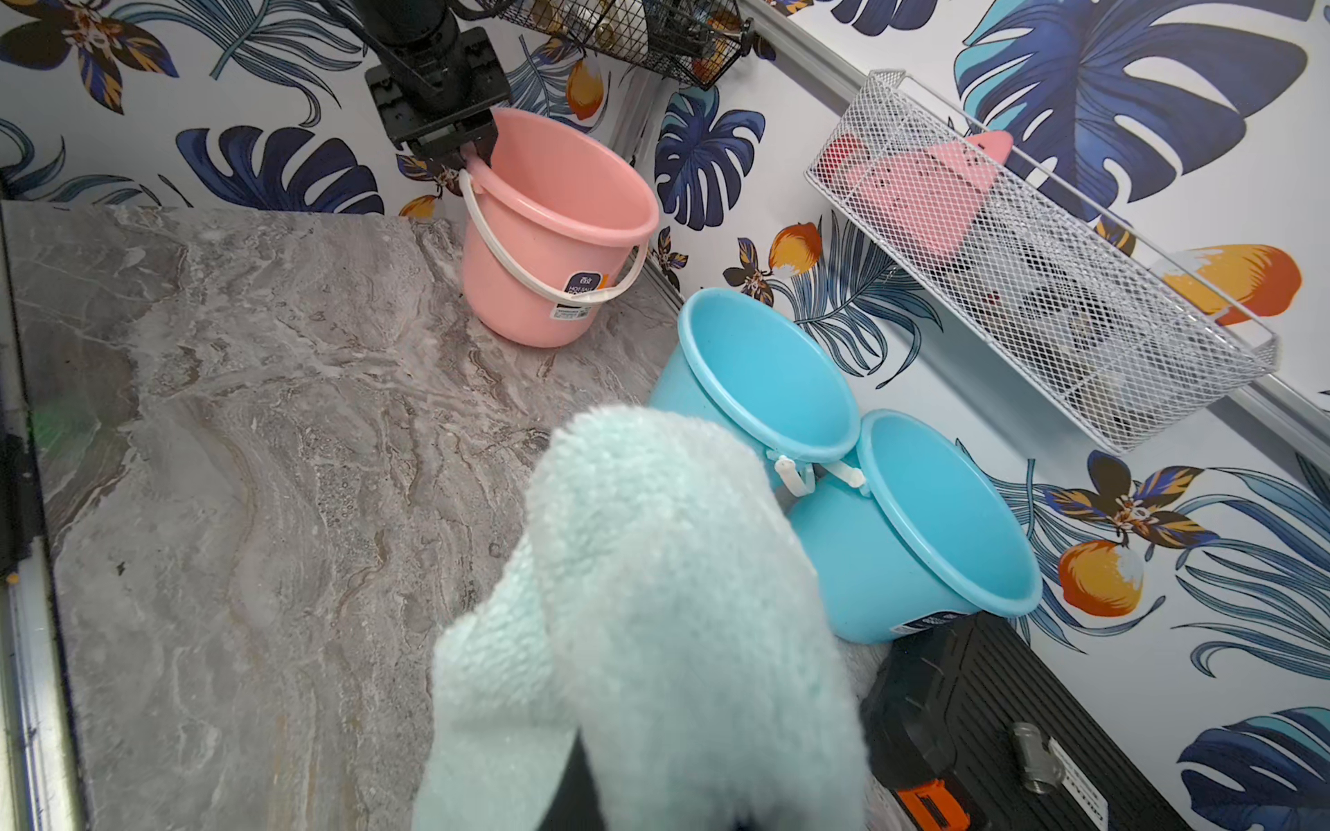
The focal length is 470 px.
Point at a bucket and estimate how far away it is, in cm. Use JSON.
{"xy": [533, 206], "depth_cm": 44.4}
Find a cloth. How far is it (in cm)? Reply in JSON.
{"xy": [662, 558], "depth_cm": 6.4}
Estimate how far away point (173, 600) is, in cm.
31.1
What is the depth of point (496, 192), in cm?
43.6
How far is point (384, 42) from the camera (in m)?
0.315
